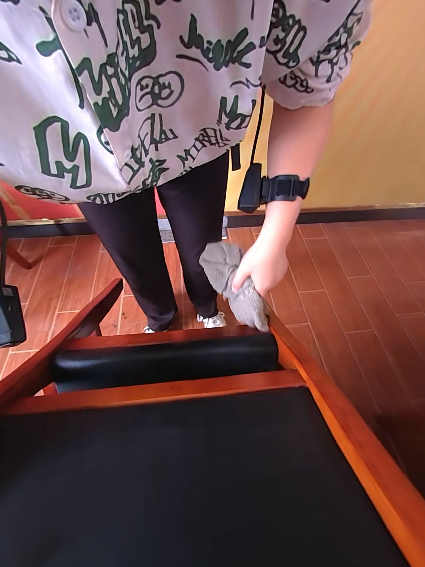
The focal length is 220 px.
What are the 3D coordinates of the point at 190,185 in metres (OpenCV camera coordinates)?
(-0.047, -0.207, 0.469)

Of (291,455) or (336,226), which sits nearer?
(291,455)

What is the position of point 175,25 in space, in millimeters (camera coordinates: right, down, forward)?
(-26, -178, 153)

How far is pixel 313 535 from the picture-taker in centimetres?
30.1

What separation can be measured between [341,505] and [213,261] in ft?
1.313

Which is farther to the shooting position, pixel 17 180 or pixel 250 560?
pixel 250 560

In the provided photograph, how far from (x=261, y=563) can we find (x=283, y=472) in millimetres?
115

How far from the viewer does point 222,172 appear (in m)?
0.491

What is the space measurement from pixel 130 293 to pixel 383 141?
1554 mm

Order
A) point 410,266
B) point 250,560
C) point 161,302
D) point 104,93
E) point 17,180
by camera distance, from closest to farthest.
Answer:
point 104,93, point 17,180, point 250,560, point 161,302, point 410,266

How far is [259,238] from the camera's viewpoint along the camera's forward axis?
353mm

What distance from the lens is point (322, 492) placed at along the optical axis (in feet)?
1.014

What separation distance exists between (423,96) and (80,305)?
1.799 metres

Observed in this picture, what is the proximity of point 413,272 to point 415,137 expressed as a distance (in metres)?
0.673

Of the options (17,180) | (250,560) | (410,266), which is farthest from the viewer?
(410,266)

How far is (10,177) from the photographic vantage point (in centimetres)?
21.3

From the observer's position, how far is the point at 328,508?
0.300m

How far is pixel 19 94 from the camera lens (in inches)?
6.36

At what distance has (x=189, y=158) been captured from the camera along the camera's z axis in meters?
0.292

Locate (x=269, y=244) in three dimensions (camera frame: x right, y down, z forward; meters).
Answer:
(0.089, -0.062, 0.350)

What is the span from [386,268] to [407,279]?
0.359ft

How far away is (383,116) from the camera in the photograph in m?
1.112
